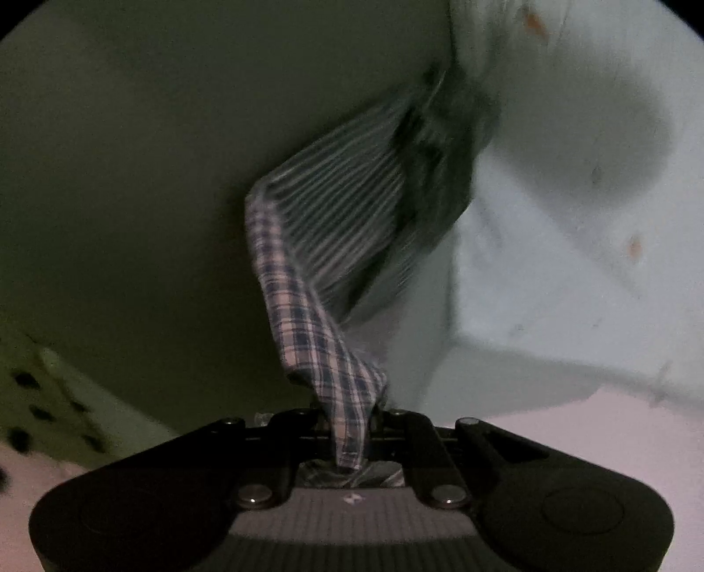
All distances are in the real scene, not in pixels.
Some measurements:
Let me check the distance from the spot at pixel [436, 510] to the spot at pixel [363, 546]. A rough figure will do. Spell it out. two centimetres
Let me check the distance from the spot at pixel [536, 225] to the spot at pixel [498, 350]. A rough figure will do. Spell it out. forty-five centimetres
Let me check the distance from the spot at pixel [556, 225] to the spot at pixel [608, 276]. A rough figure will do. Spell it out. twenty centimetres
